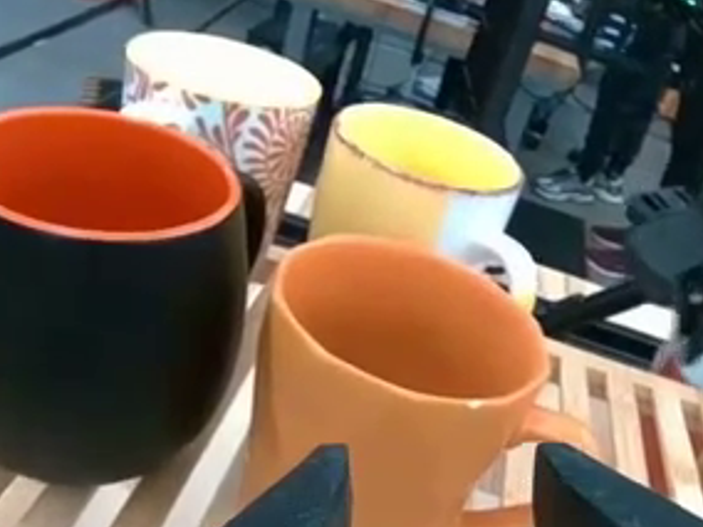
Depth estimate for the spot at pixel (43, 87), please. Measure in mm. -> 3703 mm
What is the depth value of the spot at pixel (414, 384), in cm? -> 27.2 cm
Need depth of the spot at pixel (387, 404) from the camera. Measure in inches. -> 8.4 in
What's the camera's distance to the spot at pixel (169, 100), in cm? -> 33.8 cm
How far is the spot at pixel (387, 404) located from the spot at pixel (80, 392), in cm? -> 9.5 cm
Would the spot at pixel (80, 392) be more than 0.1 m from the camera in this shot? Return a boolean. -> true
